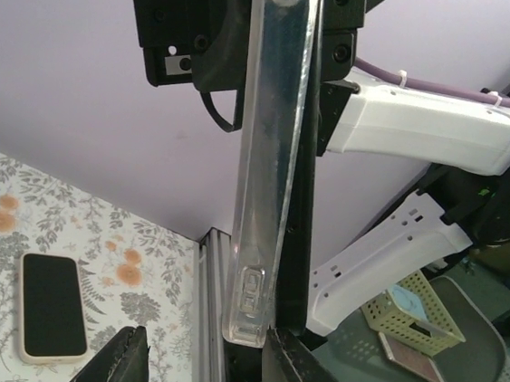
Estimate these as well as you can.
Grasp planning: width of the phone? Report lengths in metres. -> Looks like 0.073 meters.
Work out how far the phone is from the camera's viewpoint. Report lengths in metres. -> Close to 0.457 meters.
